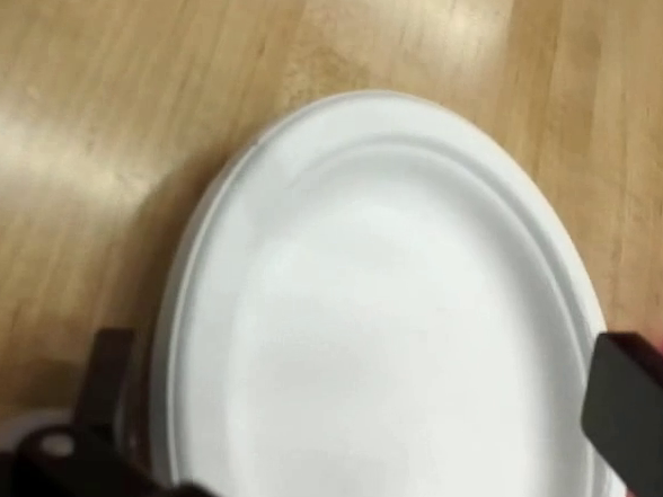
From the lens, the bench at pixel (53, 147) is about 15.9 centimetres away.
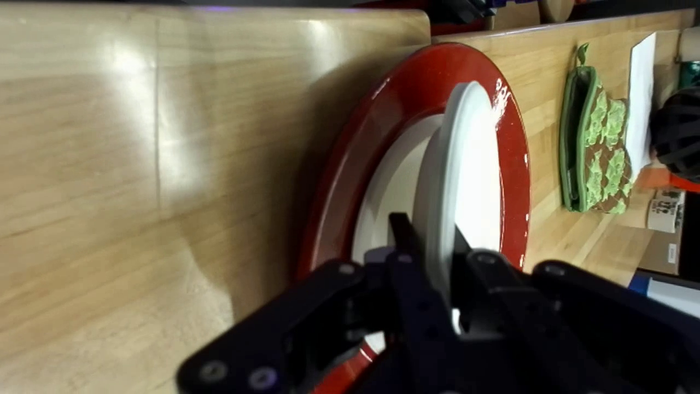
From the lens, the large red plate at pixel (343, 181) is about 17.2 centimetres away.
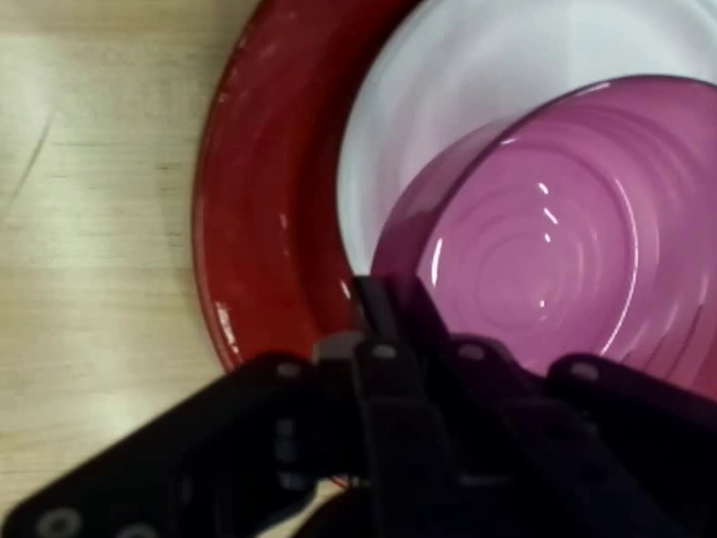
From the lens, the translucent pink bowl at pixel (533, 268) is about 21.7 centimetres away.
